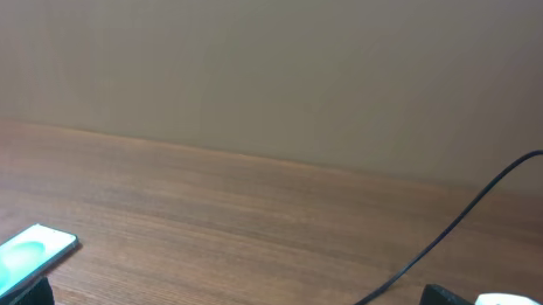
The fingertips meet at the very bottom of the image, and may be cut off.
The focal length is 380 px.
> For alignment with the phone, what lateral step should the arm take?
22.2 cm to the left
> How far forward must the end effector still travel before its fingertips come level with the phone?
roughly 21.8 cm
